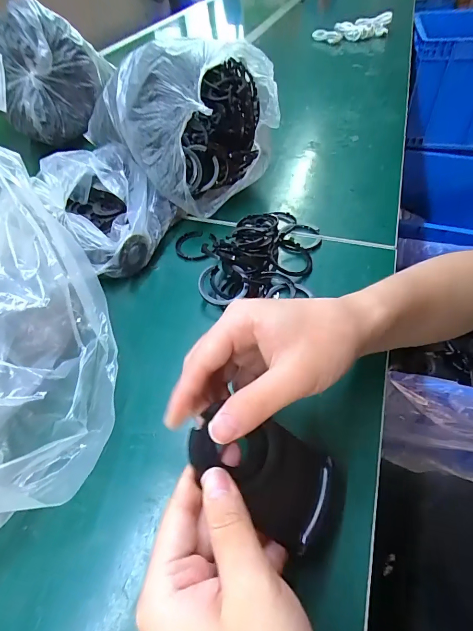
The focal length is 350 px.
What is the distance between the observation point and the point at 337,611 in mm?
192

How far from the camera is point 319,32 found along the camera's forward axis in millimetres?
987

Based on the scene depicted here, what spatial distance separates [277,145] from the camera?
57.6 cm

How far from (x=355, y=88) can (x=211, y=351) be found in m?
0.78

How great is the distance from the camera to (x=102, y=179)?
44.0cm

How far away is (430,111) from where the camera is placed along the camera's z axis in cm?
108.7

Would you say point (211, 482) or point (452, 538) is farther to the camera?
point (452, 538)

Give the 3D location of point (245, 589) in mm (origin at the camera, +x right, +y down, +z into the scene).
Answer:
(4, 111, 140)

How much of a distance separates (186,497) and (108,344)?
0.517 feet

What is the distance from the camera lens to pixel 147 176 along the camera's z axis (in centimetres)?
41.6

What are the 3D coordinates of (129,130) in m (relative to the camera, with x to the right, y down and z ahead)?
(-0.124, -0.215, 0.402)

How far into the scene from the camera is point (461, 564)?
0.34 metres

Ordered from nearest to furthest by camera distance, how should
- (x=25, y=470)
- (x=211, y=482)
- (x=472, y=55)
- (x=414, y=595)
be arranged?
(x=211, y=482) < (x=25, y=470) < (x=414, y=595) < (x=472, y=55)

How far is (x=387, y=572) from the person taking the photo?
15.45 inches

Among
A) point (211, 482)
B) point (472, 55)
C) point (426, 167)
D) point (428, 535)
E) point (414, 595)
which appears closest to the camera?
point (211, 482)

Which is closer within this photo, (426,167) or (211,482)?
(211,482)

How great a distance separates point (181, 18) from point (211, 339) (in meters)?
2.32

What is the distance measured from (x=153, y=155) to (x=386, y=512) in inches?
21.13

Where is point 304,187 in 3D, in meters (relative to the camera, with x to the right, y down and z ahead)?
(0.098, -0.184, 0.499)

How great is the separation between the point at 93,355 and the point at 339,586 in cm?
24.1

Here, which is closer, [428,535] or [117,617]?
[117,617]

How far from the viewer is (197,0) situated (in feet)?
6.58

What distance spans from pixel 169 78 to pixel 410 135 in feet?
3.41
